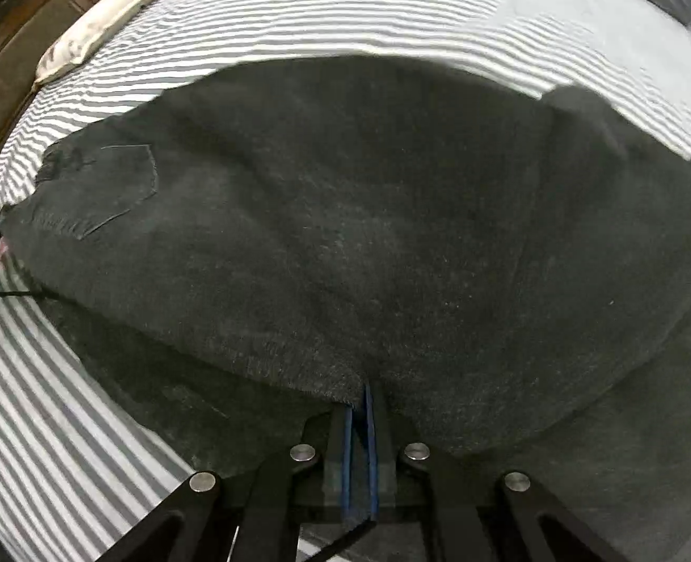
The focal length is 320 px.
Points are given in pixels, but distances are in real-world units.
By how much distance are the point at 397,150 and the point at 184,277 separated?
13.1 cm

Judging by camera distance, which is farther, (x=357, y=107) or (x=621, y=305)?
(x=357, y=107)

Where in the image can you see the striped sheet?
(72, 400)

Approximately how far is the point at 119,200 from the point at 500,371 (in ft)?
0.901

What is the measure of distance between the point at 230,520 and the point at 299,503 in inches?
0.74

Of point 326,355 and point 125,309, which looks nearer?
point 326,355

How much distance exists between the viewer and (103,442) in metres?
0.151

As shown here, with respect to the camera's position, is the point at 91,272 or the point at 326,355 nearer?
the point at 326,355

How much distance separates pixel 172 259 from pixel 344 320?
0.359 feet

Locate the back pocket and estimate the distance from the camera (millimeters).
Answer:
(119,185), 207 millimeters

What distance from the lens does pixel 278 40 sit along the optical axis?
0.766 feet

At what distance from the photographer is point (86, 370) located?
0.550 ft

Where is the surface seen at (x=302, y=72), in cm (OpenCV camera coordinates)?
(-2.9, -13.4, 17.5)

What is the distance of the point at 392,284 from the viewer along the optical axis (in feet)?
0.453

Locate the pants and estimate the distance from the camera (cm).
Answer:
(389, 222), 14.4 cm

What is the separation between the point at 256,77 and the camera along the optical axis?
0.184m

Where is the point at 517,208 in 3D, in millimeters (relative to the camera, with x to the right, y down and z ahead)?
(81, -36, 135)

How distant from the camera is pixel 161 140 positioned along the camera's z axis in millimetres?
205

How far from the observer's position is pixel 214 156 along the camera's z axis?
0.185 m

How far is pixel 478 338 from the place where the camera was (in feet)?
0.416
